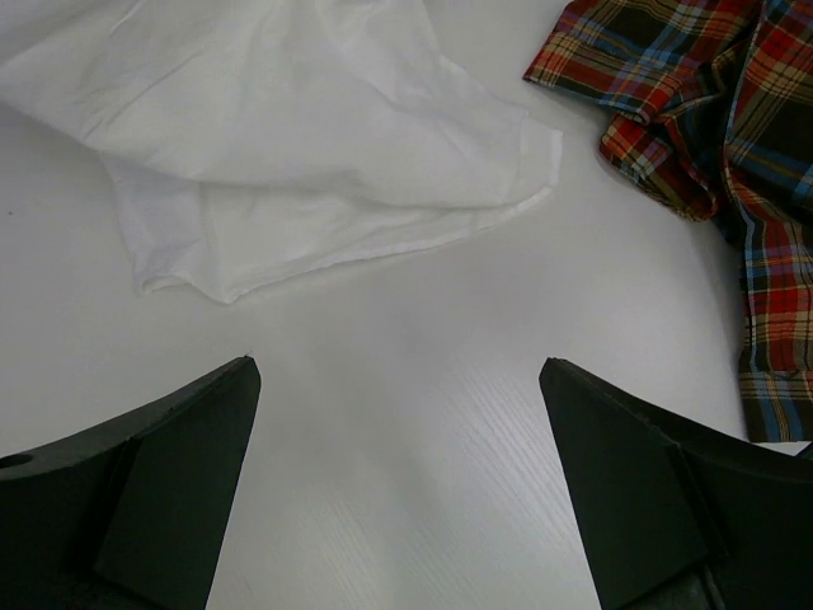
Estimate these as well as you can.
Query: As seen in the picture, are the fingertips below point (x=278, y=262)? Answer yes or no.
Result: Yes
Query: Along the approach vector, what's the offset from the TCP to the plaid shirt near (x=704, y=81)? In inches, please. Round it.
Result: Around 12 inches
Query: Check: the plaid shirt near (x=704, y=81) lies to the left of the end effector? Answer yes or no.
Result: No
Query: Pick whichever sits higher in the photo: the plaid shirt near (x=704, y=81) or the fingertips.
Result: The plaid shirt near (x=704, y=81)
